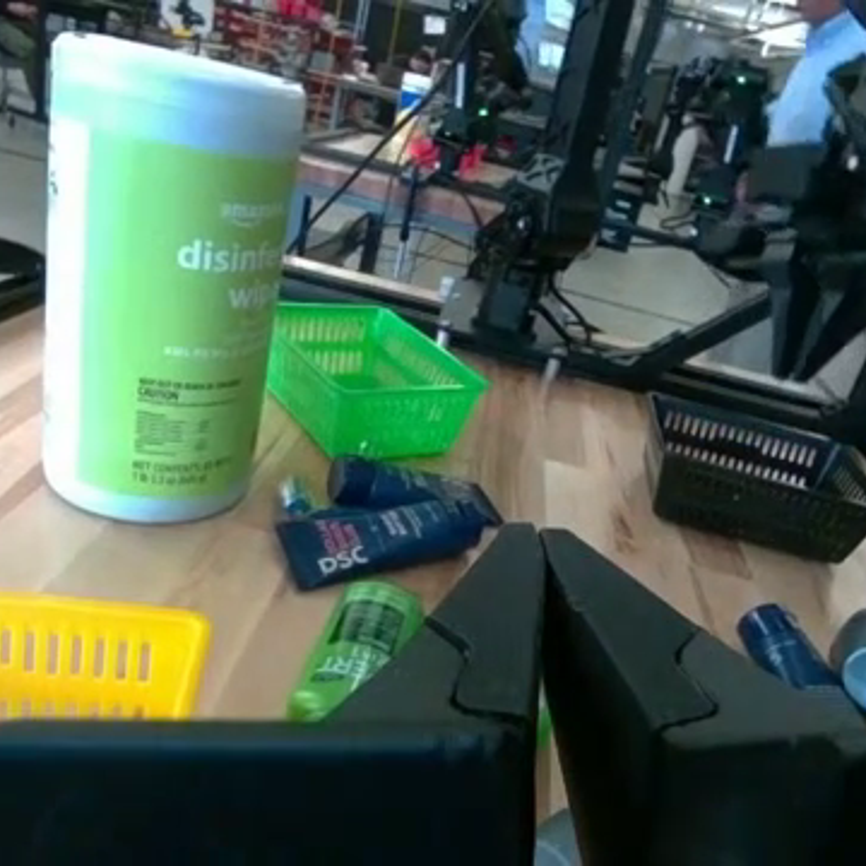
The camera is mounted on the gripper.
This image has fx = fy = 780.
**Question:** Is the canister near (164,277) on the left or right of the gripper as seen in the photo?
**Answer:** Left

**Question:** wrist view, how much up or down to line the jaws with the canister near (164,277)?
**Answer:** 7 mm up

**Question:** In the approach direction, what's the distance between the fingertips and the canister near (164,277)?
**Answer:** 245 mm

